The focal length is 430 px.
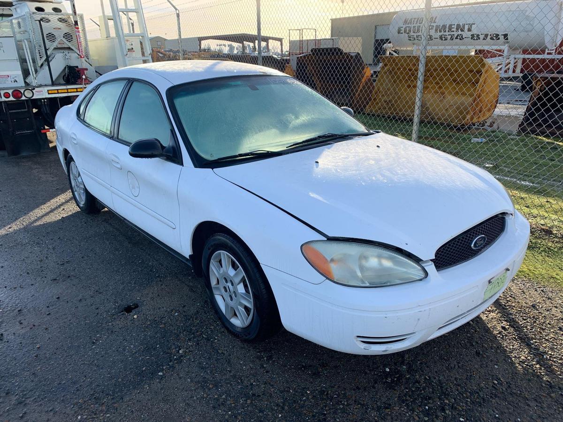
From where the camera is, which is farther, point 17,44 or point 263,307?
point 17,44

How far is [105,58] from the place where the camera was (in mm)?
10031

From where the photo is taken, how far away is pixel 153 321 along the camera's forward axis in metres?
3.10

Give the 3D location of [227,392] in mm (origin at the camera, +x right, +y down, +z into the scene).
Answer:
(-308, 1034, 2443)

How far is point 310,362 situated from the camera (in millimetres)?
2662

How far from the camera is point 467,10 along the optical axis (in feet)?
42.1

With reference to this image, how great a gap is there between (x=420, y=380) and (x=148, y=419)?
5.00 ft

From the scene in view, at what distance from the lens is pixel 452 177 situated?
2.76 m

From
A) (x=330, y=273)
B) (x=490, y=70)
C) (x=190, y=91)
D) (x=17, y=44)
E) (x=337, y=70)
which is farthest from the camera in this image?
(x=337, y=70)

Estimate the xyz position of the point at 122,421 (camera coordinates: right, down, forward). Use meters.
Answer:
(-0.84, 1.12, 2.28)

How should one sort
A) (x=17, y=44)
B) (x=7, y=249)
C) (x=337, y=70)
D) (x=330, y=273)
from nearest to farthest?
(x=330, y=273) → (x=7, y=249) → (x=17, y=44) → (x=337, y=70)

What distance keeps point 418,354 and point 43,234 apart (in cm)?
402

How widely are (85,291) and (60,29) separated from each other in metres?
7.84

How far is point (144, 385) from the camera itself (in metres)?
2.51

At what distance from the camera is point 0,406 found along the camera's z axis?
7.88ft

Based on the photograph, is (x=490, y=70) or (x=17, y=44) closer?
(x=17, y=44)

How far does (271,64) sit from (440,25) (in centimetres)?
722

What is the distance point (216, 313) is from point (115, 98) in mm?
2268

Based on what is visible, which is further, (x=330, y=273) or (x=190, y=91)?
(x=190, y=91)

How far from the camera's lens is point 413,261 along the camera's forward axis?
7.09ft

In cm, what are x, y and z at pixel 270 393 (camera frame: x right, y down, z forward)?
(-6, 103, 243)

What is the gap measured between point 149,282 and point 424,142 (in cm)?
649

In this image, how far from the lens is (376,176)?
2689mm
